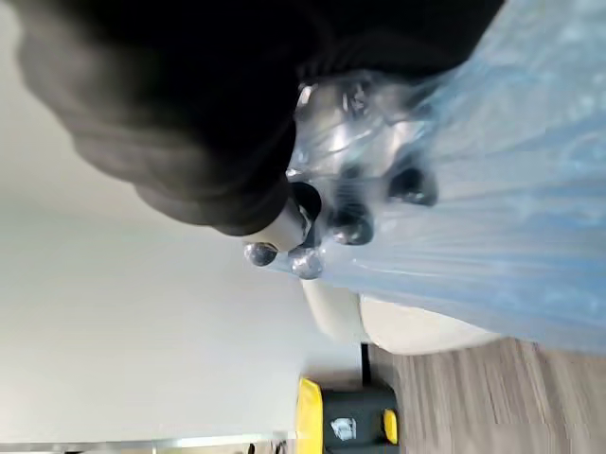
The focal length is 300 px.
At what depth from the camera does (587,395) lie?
1.941 ft

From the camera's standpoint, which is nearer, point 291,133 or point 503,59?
point 291,133

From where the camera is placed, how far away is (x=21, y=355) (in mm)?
1240

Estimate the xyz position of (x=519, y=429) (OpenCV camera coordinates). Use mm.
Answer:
(555, 460, 716)

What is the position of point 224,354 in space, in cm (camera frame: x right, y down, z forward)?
(-31.8, 55.0, 143.9)

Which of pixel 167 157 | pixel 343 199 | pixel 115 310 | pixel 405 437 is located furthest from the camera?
pixel 115 310

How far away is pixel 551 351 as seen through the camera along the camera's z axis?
67.4 cm

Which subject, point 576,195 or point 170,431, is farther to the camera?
point 170,431

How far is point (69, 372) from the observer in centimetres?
126.1

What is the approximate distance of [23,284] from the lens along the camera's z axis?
1.342m

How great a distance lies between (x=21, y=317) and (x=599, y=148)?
1799 mm

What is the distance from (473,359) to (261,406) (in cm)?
94.5

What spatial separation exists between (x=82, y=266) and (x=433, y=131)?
5.540 ft

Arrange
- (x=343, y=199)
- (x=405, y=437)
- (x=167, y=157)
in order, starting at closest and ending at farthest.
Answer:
(x=167, y=157) → (x=343, y=199) → (x=405, y=437)

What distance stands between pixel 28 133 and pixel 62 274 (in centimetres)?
64.7

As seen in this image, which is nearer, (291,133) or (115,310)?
(291,133)

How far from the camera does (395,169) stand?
0.155 m

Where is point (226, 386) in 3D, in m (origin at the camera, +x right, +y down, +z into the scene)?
(-0.297, 0.679, 1.386)

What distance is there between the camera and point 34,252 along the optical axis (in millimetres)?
1401

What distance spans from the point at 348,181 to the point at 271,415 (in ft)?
4.893

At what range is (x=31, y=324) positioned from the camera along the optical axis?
1.290 metres

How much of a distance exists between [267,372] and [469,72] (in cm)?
150.5

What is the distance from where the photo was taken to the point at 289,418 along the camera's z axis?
1.389m
